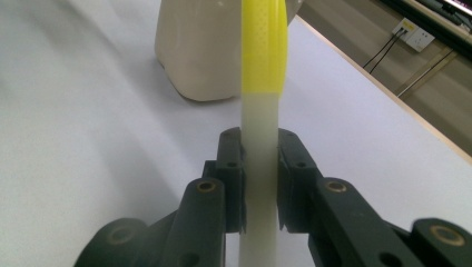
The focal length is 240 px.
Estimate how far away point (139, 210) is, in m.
0.135
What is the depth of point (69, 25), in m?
0.212
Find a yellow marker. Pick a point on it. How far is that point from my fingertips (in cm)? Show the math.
Where the fingertips would meet: at (254, 147), depth ≈ 11.2 cm
Yellow marker: at (264, 12), depth ≈ 8.5 cm
Ahead = object depth - fingertip depth = 8.5 - 11.2 = -2.7 cm
Right of the fingertips ≈ 0.1 cm
Down from the fingertips ≈ -4.9 cm
Distance = √(ahead² + right² + down²) = √((-2.7)² + 0.1² + (-4.9)²) = 5.6 cm
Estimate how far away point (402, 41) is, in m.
1.231
